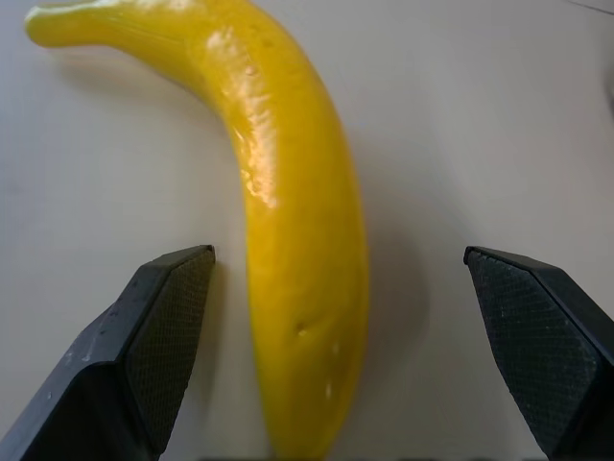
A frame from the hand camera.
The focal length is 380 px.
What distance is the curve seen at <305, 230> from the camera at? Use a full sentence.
The camera is separated from the curve seen at <305, 230> by 7.6 cm.
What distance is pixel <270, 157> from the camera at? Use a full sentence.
The camera is separated from pixel <270, 157> by 8.2 cm.
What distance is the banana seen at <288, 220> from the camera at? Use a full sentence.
The camera is separated from the banana seen at <288, 220> by 7.7 cm.
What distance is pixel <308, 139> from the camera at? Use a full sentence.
The camera is separated from pixel <308, 139> by 8.4 cm.
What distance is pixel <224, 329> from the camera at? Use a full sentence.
The camera is separated from pixel <224, 329> by 9.4 cm.
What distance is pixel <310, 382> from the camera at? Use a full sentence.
The camera is separated from pixel <310, 382> by 7.1 cm.
